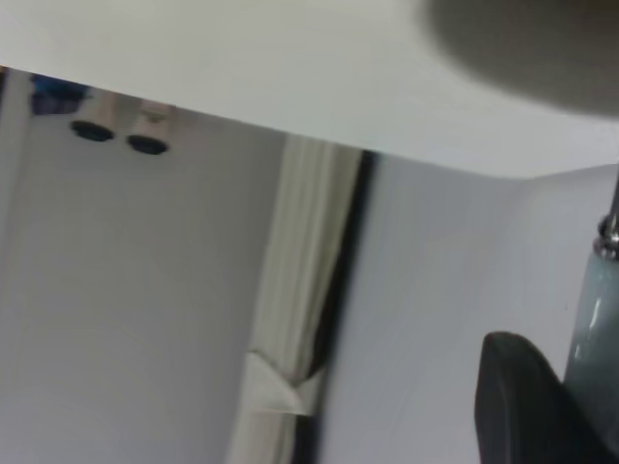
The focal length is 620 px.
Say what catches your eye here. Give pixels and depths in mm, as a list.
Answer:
- blue spoon (602, 321): 97 mm

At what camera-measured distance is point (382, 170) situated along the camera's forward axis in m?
1.162

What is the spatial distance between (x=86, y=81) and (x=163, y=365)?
0.931 metres

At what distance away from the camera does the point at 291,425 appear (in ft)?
4.017

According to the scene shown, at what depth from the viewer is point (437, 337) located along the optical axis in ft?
2.648

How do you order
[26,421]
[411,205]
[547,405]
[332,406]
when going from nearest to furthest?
[547,405], [411,205], [332,406], [26,421]

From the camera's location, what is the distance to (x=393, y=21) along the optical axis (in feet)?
1.084

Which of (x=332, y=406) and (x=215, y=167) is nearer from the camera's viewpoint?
(x=332, y=406)

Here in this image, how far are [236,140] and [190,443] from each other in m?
0.696

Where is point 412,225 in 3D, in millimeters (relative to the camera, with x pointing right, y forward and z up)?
(160, 963, 10)

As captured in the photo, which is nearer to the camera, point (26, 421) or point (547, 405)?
point (547, 405)

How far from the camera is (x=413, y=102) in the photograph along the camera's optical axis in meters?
0.462

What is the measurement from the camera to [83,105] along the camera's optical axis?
1394 mm

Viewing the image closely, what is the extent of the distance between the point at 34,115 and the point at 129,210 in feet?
0.972

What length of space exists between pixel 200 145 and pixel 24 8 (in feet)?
3.467

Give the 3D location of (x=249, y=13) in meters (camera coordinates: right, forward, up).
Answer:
(-0.033, 0.353, 0.123)

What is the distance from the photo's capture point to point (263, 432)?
1.239 metres

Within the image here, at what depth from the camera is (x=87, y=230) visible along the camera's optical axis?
1.403 m
